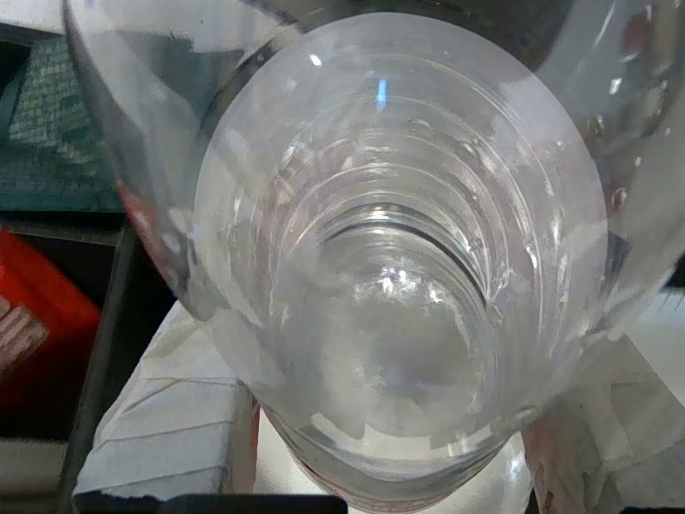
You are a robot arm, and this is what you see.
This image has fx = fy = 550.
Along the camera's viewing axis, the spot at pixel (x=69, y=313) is 17 centimetres out.
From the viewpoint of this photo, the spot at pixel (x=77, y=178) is 17 centimetres away.
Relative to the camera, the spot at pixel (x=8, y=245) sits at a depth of 15 centimetres.
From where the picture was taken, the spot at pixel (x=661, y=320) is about 19 centimetres away.
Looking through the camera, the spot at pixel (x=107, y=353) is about 14 centimetres away.
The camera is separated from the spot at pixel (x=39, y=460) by 13 centimetres.
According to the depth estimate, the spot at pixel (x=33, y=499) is 13 centimetres from the camera.
